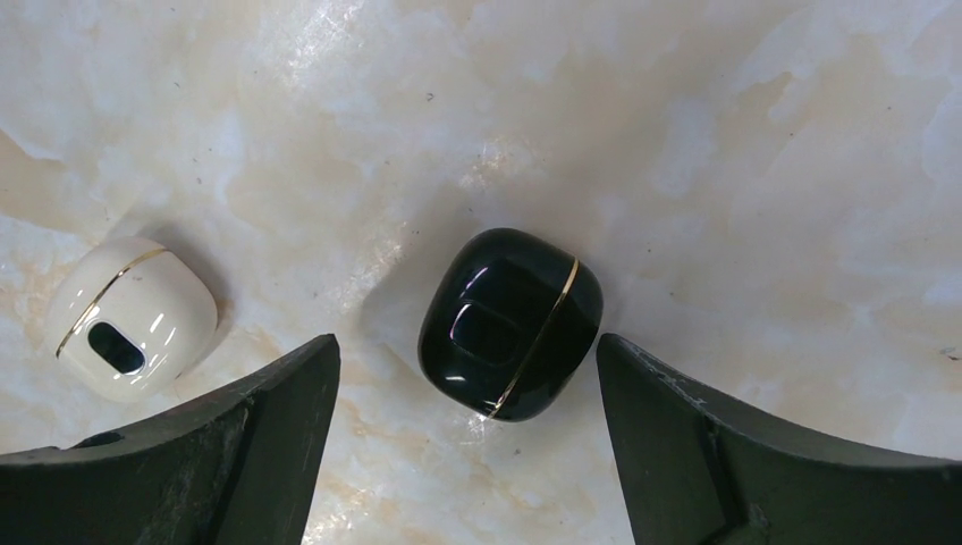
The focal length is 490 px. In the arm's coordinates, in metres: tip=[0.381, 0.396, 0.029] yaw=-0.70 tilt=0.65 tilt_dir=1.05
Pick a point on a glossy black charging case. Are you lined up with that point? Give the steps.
Glossy black charging case: at (509, 329)
Where the gripper would land if lowered straight down: (468, 343)
Error right in the image ~ 0.013 m
Error up in the image ~ 0.011 m
Image right, in the arm's axes = (cos(yaw), sin(yaw)) = (cos(-0.70), sin(-0.70)) = (0.765, -0.644)
Image up, in the arm's axes = (-sin(yaw), cos(yaw)) = (0.644, 0.765)
Move = error right * image right + error up * image up = 0.013 * (0.765, -0.644) + 0.011 * (0.644, 0.765) = (0.017, 0.000) m
Goal = tip + move = (0.381, 0.396) + (0.017, 0.000) = (0.398, 0.396) m
Distance to move = sqrt(0.017**2 + 0.000**2) = 0.017 m
Lined up (within 0.02 m)? 0.017 < 0.02, so yes
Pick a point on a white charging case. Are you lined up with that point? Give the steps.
White charging case: at (132, 312)
Where the gripper would land if lowered straight down: (468, 343)
Error right in the image ~ -0.101 m
Error up in the image ~ 0.009 m
Image right, in the arm's axes = (cos(yaw), sin(yaw)) = (cos(-0.70), sin(-0.70)) = (0.765, -0.644)
Image up, in the arm's axes = (-sin(yaw), cos(yaw)) = (0.644, 0.765)
Move = error right * image right + error up * image up = -0.101 * (0.765, -0.644) + 0.009 * (0.644, 0.765) = (-0.071, 0.072) m
Goal = tip + move = (0.381, 0.396) + (-0.071, 0.072) = (0.310, 0.468) m
Distance to move = sqrt((-0.071)**2 + 0.072**2) = 0.101 m
Lined up (within 0.02 m)? 0.101 >= 0.02, so no
